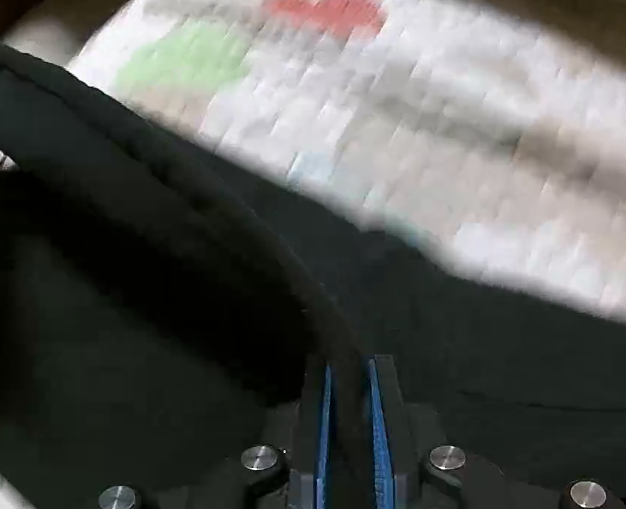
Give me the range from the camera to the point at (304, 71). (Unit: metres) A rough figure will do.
It's about 0.27 m away.

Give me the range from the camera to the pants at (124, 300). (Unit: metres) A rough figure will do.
It's about 0.20 m away.

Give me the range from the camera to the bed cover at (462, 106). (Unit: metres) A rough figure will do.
It's about 0.24 m away.

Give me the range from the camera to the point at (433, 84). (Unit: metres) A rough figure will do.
It's about 0.25 m away.

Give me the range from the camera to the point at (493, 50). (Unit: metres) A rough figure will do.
It's about 0.28 m away.

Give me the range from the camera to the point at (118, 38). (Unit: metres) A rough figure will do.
It's about 0.31 m away.

